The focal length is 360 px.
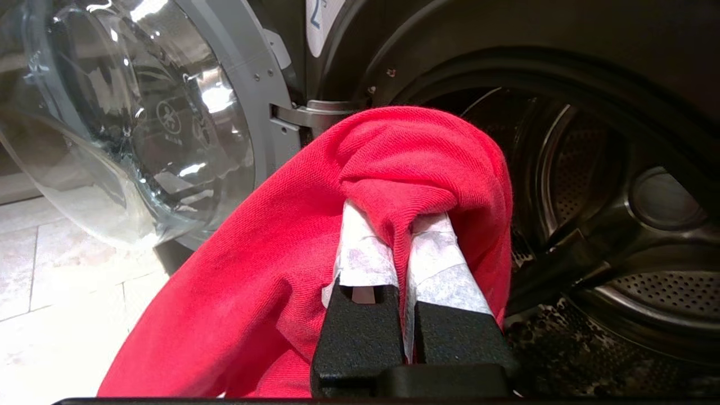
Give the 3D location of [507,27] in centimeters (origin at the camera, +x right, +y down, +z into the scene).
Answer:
(12.6, -15.2, 31.8)

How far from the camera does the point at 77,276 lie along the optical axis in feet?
3.293

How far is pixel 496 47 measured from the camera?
0.331 meters

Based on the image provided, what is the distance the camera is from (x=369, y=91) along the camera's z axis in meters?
0.448

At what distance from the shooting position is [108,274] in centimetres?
102.2

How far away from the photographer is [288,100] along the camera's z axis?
44.2cm

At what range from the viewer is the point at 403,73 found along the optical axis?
40.8cm

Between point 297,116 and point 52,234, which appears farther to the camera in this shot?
point 52,234

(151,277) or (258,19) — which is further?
(151,277)

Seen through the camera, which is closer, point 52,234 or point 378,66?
point 378,66

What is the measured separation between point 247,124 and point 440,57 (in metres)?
0.242

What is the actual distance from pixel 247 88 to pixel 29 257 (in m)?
1.052

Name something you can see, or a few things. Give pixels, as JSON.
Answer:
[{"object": "red garment", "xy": [293, 253]}]

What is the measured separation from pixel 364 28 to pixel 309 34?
71 millimetres

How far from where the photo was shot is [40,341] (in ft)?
2.829

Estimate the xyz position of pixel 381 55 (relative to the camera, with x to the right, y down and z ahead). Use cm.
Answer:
(2.1, -16.4, 40.8)

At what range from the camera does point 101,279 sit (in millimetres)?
1006

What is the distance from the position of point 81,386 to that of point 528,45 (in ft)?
3.480
